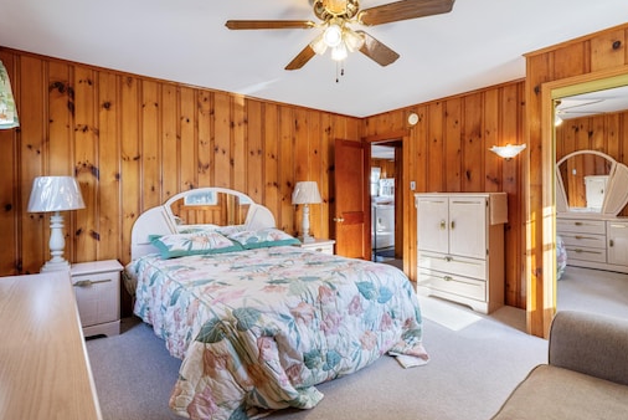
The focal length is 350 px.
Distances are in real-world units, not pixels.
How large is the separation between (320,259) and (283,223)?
1.58m

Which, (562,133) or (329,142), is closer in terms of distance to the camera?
(562,133)

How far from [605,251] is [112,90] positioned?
178 inches

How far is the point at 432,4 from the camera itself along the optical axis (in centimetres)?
160

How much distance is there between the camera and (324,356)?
2194mm

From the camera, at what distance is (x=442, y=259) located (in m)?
3.96

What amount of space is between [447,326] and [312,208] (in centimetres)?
232

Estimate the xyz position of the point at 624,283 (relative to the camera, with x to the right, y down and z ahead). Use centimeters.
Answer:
(231, 54, 260)

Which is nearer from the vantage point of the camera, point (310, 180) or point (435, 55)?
point (435, 55)

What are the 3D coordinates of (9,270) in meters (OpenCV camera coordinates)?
(-2.55, 0.49, 2.98)

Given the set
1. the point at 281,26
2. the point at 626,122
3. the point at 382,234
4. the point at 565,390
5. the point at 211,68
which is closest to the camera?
the point at 565,390

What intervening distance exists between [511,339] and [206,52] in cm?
348

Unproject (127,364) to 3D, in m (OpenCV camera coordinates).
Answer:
(-1.33, 1.09, 2.57)

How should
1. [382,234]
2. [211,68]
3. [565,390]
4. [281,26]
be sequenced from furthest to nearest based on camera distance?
[382,234] → [211,68] → [281,26] → [565,390]

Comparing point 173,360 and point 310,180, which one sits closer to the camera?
point 173,360

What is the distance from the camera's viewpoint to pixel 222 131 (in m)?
4.03

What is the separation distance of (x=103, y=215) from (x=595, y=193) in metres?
4.27

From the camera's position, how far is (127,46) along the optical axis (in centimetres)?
276

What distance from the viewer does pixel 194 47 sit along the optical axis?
9.06ft

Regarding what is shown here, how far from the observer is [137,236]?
3.48 m

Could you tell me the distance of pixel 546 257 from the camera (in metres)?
2.91

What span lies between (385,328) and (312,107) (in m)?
3.17

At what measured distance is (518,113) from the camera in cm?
358
